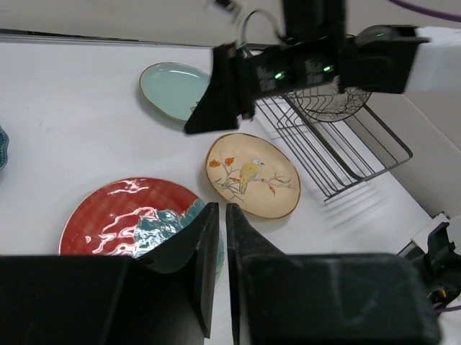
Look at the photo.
[request] gripper pushed 15 cm where it points... still short of the tan plate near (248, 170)? Yes or no?
[reply] Yes
[request] How should I move, left or right, to get my gripper in line with the tan plate?
[reply] Hmm, right.
